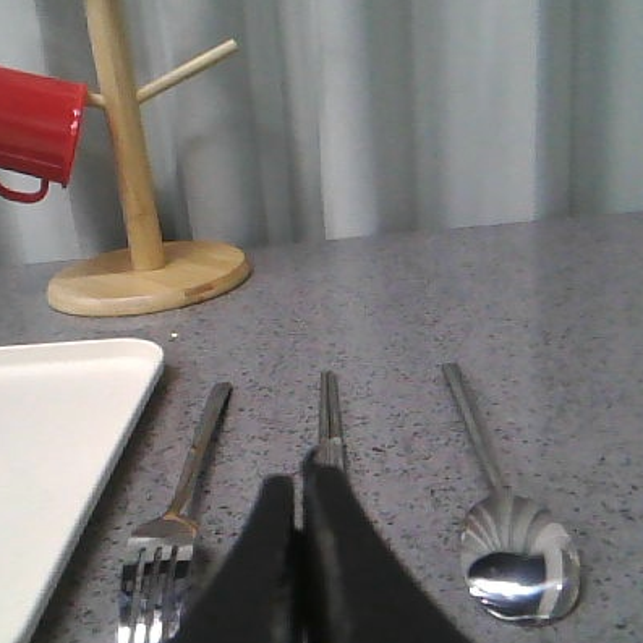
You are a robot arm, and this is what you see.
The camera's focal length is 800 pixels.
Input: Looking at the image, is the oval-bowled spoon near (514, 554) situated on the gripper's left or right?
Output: right
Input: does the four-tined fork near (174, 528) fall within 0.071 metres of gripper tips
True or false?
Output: false
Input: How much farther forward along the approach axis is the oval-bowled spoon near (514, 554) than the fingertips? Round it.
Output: approx. 0.12 metres
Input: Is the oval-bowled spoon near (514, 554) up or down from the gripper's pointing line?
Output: down
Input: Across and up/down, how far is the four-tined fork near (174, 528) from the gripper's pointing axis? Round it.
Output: left by 0.04 metres; down by 0.10 metres
